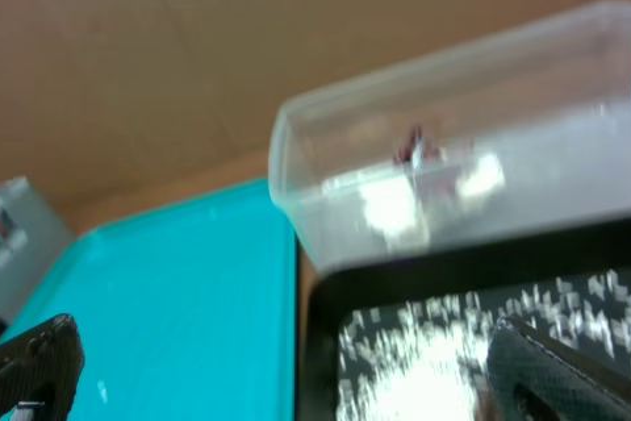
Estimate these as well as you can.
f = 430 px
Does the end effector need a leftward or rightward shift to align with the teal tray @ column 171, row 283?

Left

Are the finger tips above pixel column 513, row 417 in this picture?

Yes

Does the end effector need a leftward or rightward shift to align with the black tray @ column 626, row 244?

Right

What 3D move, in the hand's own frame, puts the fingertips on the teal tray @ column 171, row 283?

11.2 cm left, then 19.5 cm down, then 27.0 cm forward

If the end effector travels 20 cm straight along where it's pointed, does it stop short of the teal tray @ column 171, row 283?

Yes

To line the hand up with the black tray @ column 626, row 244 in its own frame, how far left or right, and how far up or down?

21.0 cm right, then 7.1 cm down

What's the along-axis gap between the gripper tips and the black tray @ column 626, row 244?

15.1 cm

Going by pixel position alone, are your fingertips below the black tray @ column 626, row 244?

Yes

